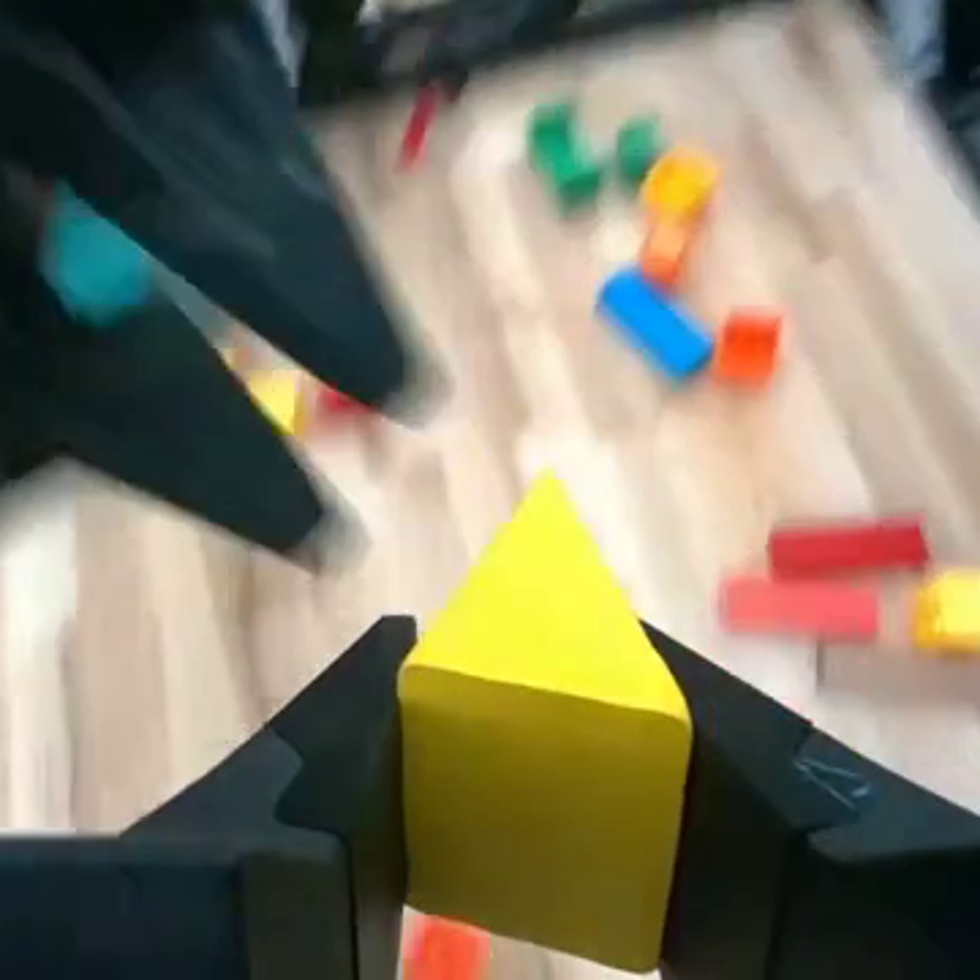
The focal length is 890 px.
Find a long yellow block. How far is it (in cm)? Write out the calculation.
Pixel: (545, 714)
Endpoints: (400, 695), (691, 735)
Apparent size = sqrt((691 - 400)^2 + (735 - 695)^2) = 294 px
Actual size ≈ 2.6 cm
Depth = focal length * actual size / apparent size = 890 * 2.6 / 294 = 7.9 cm
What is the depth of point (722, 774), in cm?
6.9
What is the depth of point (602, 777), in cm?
7.7
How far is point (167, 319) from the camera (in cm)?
18.1
